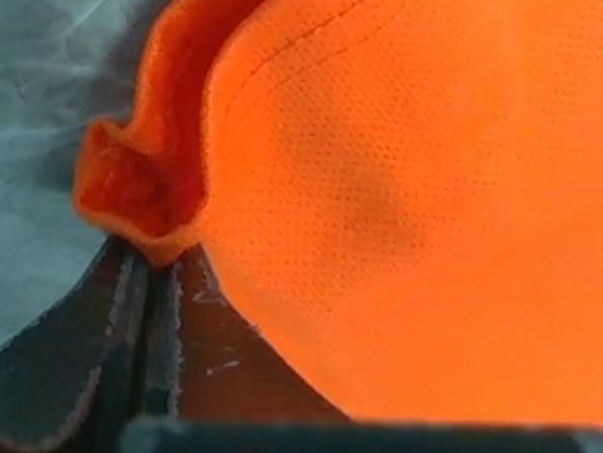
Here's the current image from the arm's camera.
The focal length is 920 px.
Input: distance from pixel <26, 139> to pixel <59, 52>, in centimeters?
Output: About 1.6 centimeters
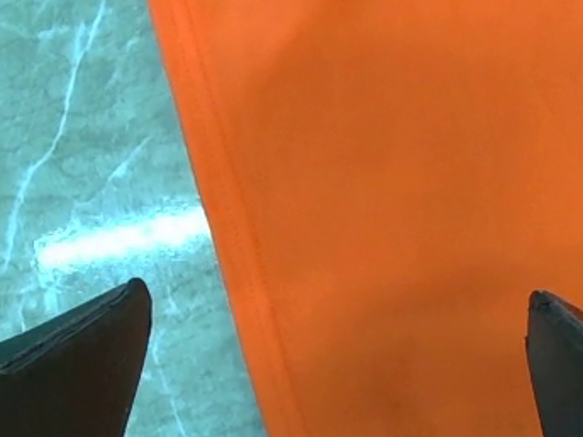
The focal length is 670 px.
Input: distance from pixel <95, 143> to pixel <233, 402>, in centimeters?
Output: About 12.5 centimeters
